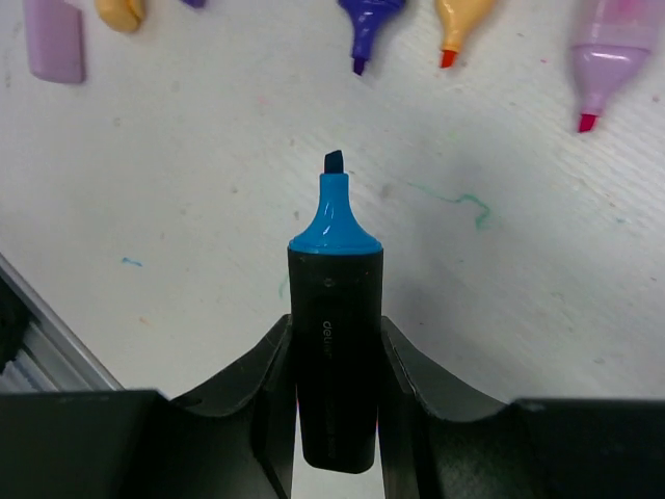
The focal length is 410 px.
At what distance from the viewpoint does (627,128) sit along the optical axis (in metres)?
0.137

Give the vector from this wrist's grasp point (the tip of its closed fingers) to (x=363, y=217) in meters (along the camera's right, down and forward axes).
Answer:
(0.011, -0.035, 0.031)

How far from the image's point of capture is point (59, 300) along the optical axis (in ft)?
0.908

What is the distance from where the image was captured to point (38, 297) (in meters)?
0.285

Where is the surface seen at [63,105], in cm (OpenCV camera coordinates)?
(-16.4, -8.9, 23.9)

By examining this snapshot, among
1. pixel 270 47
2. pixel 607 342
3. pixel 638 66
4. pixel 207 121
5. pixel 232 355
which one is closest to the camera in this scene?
pixel 638 66

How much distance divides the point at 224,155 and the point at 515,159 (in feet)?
0.437

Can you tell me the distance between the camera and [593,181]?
0.472 feet

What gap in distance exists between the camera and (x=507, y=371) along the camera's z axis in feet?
0.553

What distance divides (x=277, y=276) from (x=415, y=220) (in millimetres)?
74

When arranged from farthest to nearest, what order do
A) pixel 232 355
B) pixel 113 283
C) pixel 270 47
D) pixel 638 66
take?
pixel 113 283 > pixel 232 355 > pixel 270 47 > pixel 638 66

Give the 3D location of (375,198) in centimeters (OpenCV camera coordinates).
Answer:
(1.5, -2.5, 17.6)

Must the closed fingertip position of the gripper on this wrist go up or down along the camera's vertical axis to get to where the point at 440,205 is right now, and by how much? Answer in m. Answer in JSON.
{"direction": "up", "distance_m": 0.038}

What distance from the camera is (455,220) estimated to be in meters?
0.165

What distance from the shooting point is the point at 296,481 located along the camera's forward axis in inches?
8.86

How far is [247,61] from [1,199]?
220 mm

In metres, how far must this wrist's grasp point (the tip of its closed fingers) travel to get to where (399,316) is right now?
0.044

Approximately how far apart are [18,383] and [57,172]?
0.577 ft

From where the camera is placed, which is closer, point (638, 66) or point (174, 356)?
point (638, 66)

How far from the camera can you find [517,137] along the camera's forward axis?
0.151 meters

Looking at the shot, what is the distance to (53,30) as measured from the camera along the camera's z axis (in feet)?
0.692

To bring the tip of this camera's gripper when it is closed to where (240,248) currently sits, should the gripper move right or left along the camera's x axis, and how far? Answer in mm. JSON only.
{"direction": "left", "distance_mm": 50}

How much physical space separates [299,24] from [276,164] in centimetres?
6.1

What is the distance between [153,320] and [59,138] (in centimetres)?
12.5

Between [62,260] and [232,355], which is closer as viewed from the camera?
[232,355]

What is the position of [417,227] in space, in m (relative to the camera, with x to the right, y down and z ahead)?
(0.032, -0.012, 0.172)

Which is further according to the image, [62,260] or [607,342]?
[62,260]
